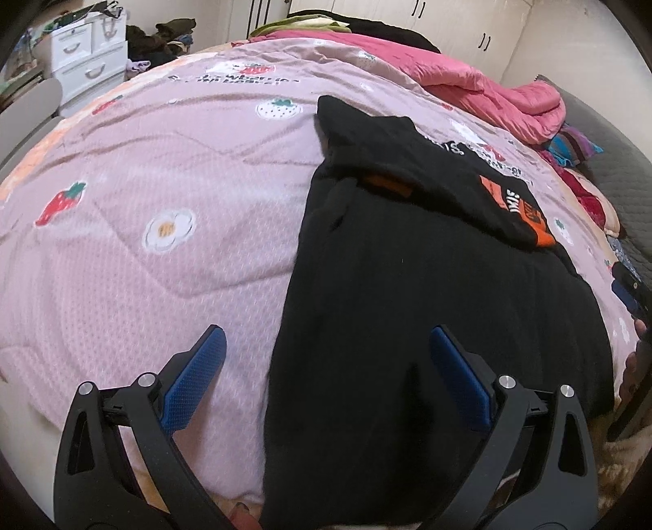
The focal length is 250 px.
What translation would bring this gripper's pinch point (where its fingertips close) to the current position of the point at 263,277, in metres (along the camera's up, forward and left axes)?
(0.025, 0.009, 0.035)

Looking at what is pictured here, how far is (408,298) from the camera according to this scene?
138 mm

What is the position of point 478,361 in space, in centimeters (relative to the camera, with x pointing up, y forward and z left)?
(-3.9, 7.8, -5.9)

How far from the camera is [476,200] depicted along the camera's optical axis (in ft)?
0.792

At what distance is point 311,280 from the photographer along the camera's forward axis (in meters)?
0.118

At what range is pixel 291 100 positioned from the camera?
1.028 ft

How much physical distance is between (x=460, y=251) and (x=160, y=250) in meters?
0.212

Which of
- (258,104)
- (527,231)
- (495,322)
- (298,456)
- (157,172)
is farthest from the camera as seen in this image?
(258,104)

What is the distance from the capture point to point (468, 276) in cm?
16.3

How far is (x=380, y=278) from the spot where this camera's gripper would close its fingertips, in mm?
40

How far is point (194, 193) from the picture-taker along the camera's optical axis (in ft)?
0.531

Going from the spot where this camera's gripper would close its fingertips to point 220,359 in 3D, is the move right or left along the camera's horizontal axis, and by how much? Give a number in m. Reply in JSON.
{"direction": "left", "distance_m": 0.049}

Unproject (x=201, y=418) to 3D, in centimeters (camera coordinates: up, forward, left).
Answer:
(-7.3, 8.8, 5.7)

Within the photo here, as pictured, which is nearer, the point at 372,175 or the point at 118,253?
the point at 118,253

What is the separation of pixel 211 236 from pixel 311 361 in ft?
0.310

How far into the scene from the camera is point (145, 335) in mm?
101

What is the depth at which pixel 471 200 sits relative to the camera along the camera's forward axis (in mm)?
234

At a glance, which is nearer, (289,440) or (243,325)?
(289,440)

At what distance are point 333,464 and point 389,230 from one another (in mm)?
142

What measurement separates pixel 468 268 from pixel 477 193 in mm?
144

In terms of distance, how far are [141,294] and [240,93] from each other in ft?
1.008

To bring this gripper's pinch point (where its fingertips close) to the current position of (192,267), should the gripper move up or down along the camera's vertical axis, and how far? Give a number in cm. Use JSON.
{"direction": "up", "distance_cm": 3.0}

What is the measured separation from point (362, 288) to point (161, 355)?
110 mm

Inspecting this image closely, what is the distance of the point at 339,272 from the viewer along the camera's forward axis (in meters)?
0.128

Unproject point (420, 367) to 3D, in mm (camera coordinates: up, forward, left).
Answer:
(-57, 118, -50)

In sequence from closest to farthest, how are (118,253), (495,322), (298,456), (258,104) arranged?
1. (298,456)
2. (118,253)
3. (495,322)
4. (258,104)

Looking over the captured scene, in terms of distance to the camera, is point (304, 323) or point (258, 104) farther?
point (258, 104)
